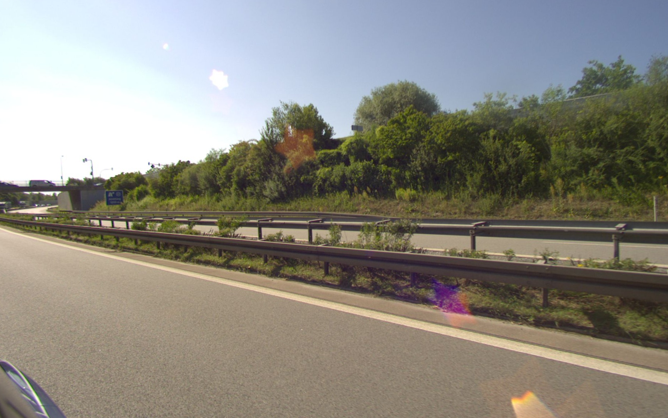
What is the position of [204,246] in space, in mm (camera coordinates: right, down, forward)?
(-3489, 986, 9930)

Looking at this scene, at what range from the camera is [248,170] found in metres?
39.5

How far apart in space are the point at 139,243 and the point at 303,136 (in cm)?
2370

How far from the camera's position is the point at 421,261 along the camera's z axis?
5.79m

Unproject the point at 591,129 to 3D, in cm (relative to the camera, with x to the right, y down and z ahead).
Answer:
(1390, -421, 2029)

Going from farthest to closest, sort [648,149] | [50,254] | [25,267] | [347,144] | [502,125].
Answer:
[347,144], [502,125], [648,149], [50,254], [25,267]

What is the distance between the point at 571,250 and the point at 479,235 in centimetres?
296

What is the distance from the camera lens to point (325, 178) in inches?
1239

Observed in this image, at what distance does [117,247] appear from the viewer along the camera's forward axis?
14603 mm

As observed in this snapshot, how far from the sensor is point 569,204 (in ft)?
63.6

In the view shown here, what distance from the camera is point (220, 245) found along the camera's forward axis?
9.52 metres

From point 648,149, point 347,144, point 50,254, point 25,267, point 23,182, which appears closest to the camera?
point 25,267

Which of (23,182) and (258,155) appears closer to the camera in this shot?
(258,155)

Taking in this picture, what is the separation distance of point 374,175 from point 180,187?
31.7 meters

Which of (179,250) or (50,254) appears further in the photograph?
(50,254)

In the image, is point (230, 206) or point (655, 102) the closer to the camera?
point (655, 102)

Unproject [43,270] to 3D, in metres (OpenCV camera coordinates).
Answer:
(-7.57, 1.56, 9.48)

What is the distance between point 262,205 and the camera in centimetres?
3540

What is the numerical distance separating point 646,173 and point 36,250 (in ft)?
90.7

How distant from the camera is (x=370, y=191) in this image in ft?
92.7

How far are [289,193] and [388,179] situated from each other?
396 inches

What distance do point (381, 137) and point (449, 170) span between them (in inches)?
226

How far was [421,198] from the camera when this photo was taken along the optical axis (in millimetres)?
25161
